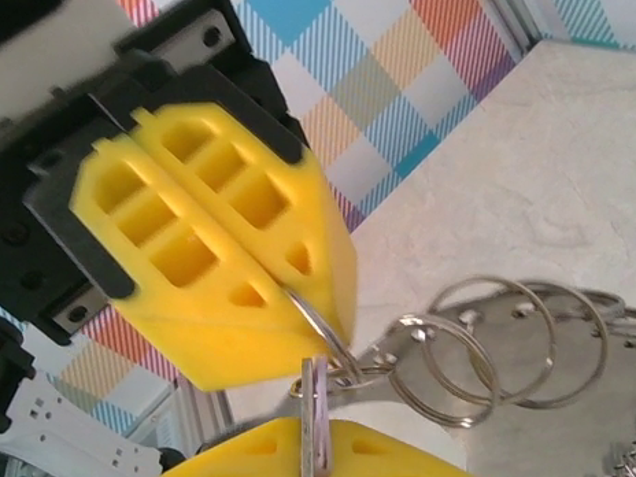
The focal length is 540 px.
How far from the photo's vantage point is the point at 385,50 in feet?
2.631

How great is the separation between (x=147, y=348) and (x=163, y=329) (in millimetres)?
825

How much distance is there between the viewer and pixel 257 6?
0.716 meters

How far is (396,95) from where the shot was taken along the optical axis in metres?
0.839

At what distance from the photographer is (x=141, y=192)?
112mm

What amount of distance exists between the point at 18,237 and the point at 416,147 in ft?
2.640

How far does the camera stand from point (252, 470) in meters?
0.072

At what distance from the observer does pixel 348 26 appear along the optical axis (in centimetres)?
76.9

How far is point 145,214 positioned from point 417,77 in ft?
2.592

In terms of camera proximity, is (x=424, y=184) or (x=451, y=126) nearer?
(x=424, y=184)

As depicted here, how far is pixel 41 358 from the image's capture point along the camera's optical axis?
81.0 cm

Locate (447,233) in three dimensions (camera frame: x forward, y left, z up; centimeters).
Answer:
(69.4, -16.6, 0.6)

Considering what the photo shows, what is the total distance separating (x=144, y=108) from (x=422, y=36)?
769mm

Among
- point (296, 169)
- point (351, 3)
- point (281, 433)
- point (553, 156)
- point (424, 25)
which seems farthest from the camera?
point (424, 25)

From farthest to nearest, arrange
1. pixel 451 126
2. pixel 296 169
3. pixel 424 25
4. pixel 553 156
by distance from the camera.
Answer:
pixel 451 126 > pixel 424 25 > pixel 553 156 > pixel 296 169

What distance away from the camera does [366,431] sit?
85 mm

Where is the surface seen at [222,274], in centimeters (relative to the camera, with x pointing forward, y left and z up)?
(10.1, 1.8, -0.7)

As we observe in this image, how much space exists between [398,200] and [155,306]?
724 mm

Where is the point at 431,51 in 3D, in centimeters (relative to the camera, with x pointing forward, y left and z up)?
(82.9, -17.2, 28.5)

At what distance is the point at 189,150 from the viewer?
0.122 meters

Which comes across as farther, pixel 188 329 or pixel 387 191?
pixel 387 191

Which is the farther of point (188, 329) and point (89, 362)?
point (89, 362)

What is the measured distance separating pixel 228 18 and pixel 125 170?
0.064 meters
